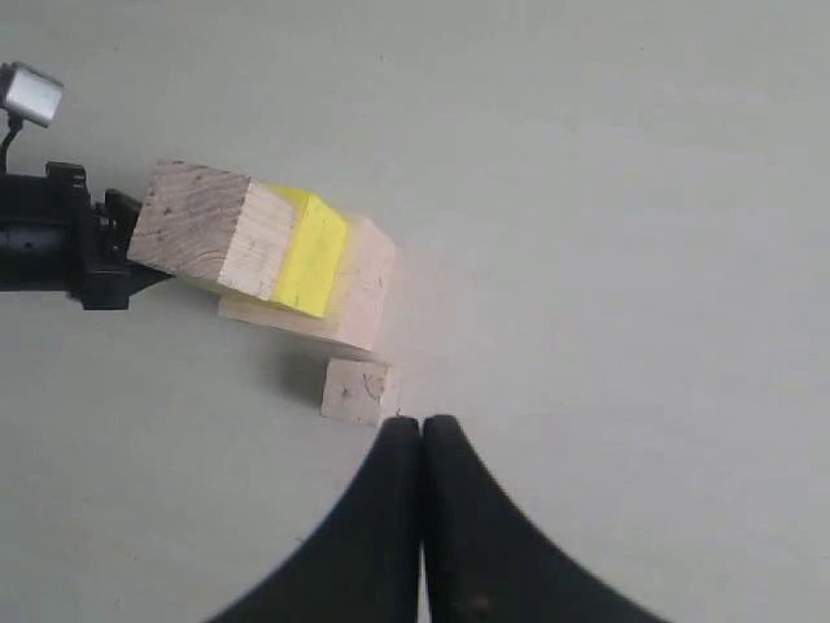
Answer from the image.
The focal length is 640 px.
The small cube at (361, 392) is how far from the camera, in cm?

roughly 40.8 cm

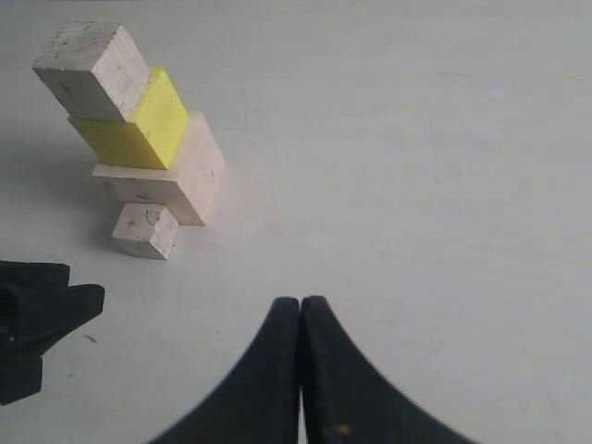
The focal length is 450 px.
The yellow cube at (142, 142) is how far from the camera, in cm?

roughly 35.8 cm

